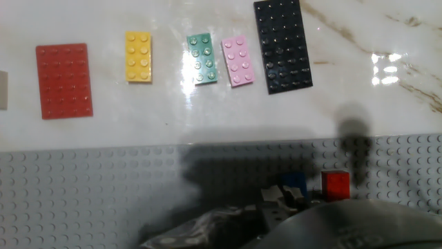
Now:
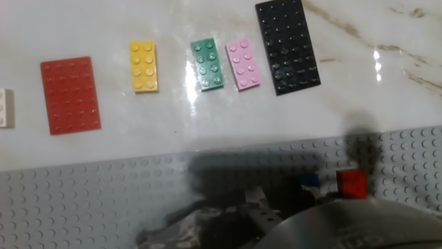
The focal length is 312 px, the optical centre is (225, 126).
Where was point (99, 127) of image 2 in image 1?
[91, 114]
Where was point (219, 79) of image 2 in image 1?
[212, 75]
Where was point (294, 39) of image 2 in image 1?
[289, 40]
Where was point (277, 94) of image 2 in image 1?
[270, 93]
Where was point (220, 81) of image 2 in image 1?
[214, 77]
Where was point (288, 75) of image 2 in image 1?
[281, 74]
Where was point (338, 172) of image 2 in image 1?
[323, 173]
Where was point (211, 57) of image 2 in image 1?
[206, 52]
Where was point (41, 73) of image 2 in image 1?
[36, 57]
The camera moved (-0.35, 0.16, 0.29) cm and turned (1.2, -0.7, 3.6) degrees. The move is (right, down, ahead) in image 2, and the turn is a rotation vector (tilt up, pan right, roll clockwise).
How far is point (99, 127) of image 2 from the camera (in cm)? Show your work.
Same point in image 1: (91, 114)
Lens distortion: small
Corrected for the turn = (91, 114) rotated by (-1.2, 0.7, -3.6) degrees = (95, 129)
Parallax in x = 95 - 99 = -4 px, too small to triangulate
Estimated depth ~ 20.7 cm
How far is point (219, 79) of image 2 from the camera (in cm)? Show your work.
Same point in image 1: (212, 75)
Lens distortion: small
Corrected for the turn = (212, 75) rotated by (-1.2, 0.7, -3.6) degrees = (213, 82)
Parallax in x = 213 - 219 = -6 px, too small to triangulate
Estimated depth ~ 20.8 cm
